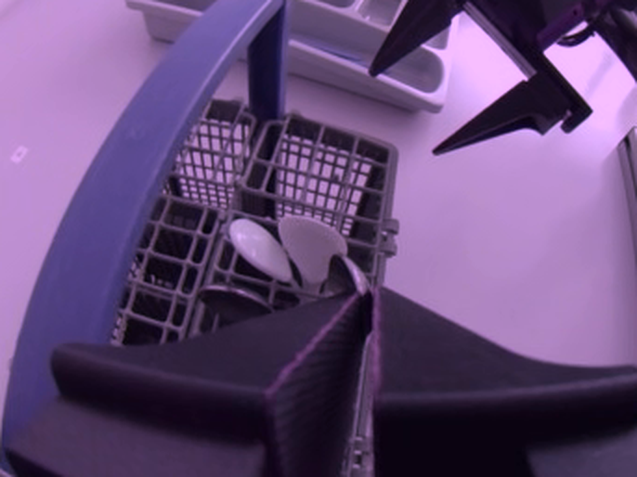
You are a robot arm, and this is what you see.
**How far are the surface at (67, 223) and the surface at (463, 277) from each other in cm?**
Roughly 29.9 centimeters

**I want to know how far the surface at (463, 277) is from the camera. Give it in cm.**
Roughly 32.1 centimeters

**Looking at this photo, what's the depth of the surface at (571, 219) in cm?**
Roughly 36.1 centimeters

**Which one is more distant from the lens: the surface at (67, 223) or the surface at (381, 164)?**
The surface at (381, 164)

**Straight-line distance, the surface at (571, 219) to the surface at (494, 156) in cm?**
Roughly 10.2 centimeters

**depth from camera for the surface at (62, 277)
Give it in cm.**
Roughly 7.0 centimeters

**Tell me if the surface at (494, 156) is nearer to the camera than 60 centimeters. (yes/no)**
Yes

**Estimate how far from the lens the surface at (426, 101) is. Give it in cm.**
Roughly 36.7 centimeters

